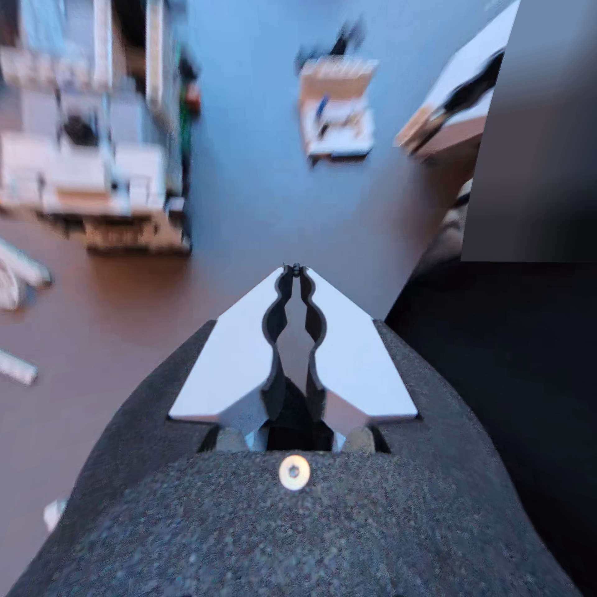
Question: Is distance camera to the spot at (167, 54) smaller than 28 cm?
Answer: yes

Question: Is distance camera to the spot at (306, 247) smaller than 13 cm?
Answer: no

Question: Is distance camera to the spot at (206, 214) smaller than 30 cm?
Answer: yes

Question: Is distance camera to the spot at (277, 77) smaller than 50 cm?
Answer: yes

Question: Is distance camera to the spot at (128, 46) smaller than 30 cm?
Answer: yes

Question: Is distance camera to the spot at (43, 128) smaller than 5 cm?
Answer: no

